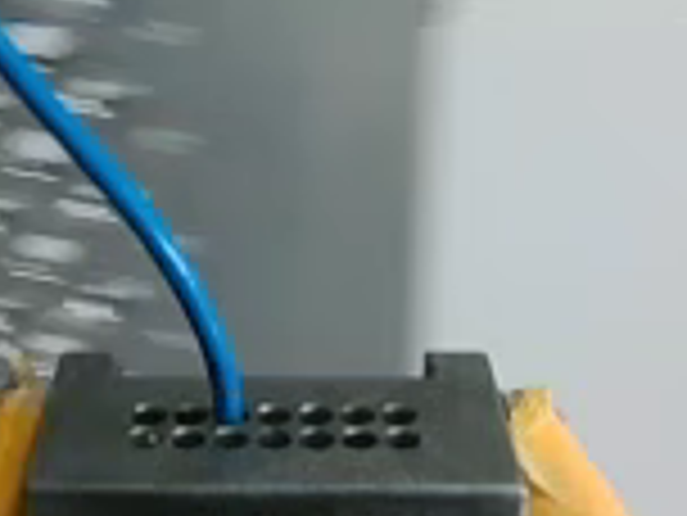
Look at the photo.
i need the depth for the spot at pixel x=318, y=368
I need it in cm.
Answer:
26.6 centimetres.
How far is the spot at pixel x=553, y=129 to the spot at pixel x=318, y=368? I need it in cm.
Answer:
7.6 centimetres.
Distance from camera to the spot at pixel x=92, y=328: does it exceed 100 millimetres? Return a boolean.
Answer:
True
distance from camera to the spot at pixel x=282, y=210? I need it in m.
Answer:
0.253 metres.
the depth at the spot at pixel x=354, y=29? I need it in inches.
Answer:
9.6 inches.
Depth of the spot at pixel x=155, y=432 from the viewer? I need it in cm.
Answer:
11.3 centimetres.
